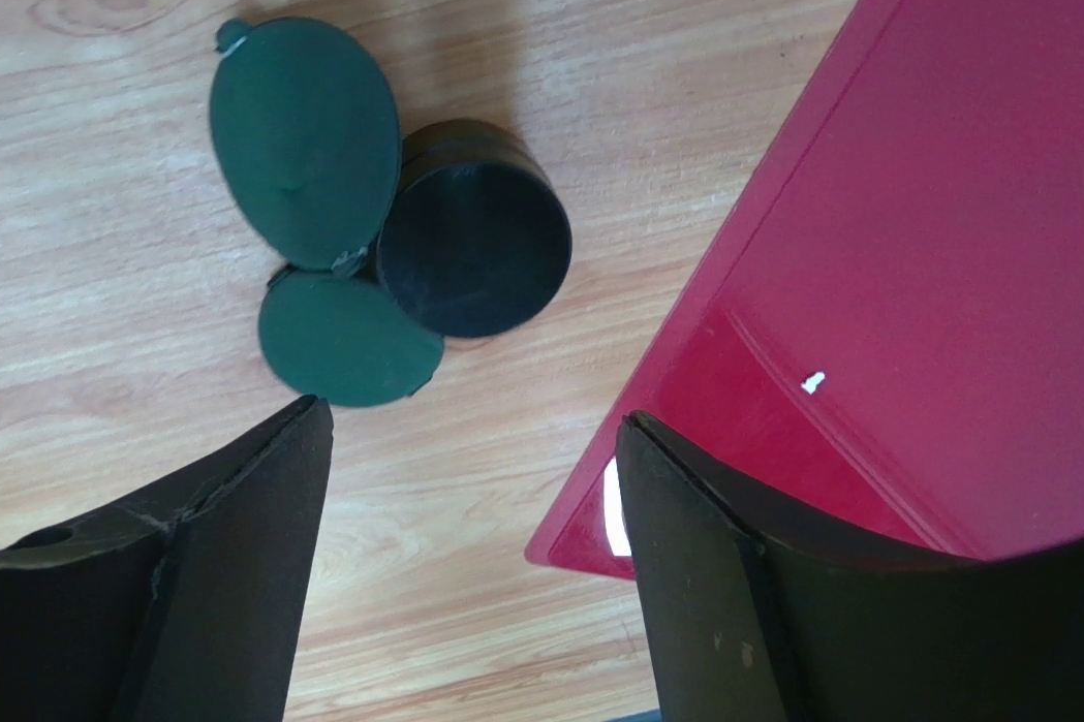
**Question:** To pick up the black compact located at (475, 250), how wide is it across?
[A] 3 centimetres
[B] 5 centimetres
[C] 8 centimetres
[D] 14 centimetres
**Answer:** [B] 5 centimetres

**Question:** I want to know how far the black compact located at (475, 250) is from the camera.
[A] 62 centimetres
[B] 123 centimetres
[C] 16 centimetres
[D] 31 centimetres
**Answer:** [C] 16 centimetres

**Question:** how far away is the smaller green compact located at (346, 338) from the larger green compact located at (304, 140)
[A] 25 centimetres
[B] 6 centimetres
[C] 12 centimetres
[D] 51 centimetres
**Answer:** [B] 6 centimetres

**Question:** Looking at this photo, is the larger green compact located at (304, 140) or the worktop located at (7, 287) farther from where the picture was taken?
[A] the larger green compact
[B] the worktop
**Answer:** [B] the worktop

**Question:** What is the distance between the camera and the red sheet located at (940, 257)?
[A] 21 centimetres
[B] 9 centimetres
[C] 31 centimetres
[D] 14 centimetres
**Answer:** [A] 21 centimetres

